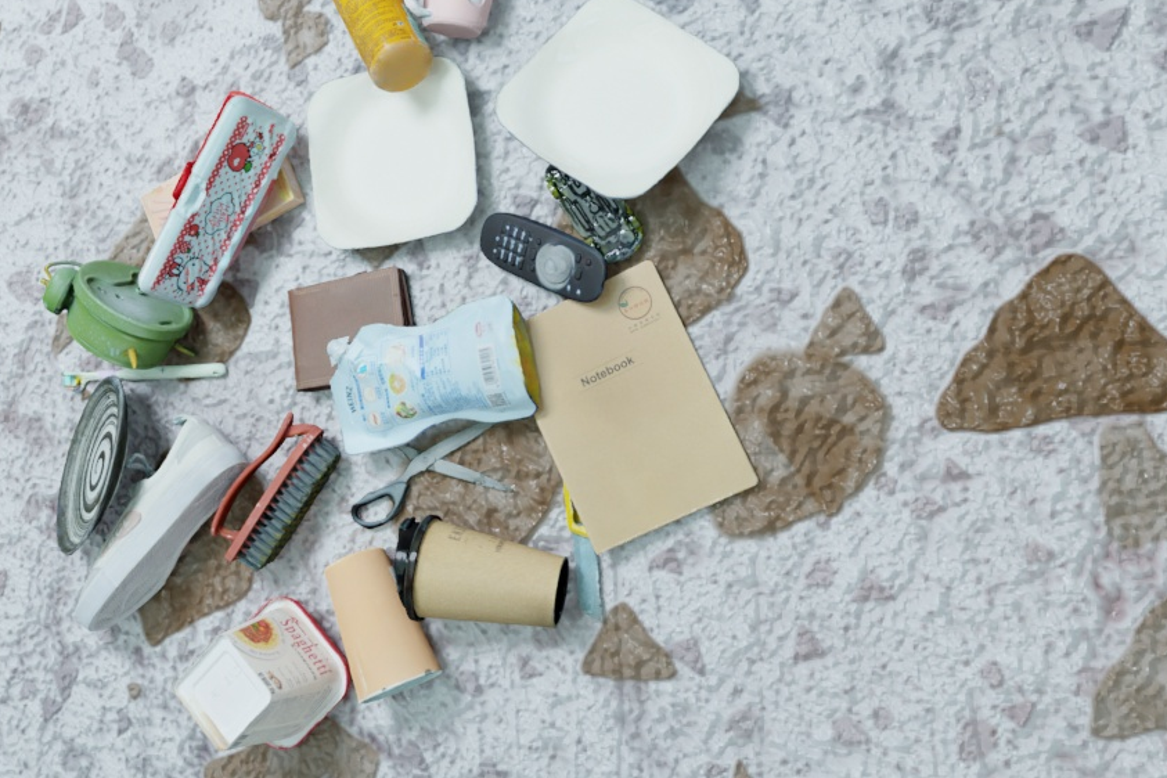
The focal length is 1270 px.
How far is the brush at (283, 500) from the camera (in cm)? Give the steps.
Opposite edges: (321, 428), (226, 560)
Actual span across the view ≈ 15.1 cm
Apparent span = √((321 - 226)² + (560 - 428)²) = 163 px
Distance from the camera = focal length · actual span / apparent span = 1270 · 15.1 / 163 = 117.7 cm
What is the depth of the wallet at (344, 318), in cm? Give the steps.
Opposite edges: (291, 323), (414, 323)
Actual span across the view ≈ 11.4 cm
Apparent span = 414 - 291 = 123 px
Distance from the camera = focal length · actual span / apparent span = 1270 · 11.4 / 123 = 117.7 cm
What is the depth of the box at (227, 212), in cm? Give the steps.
Opposite edges: (264, 103), (165, 300)
Actual span across the view ≈ 20.2 cm
Apparent span = √((264 - 165)² + (300 - 103)²) = 220 px
Distance from the camera = focal length · actual span / apparent span = 1270 · 20.2 / 220 = 116.6 cm
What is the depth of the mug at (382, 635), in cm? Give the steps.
Opposite edges: (351, 553), (401, 691)
Actual span across the view ≈ 13.0 cm
Apparent span = √((401 - 351)² + (691 - 553)²) = 147 px
Distance from the camera = focal length · actual span / apparent span = 1270 · 13.0 / 147 = 112.3 cm
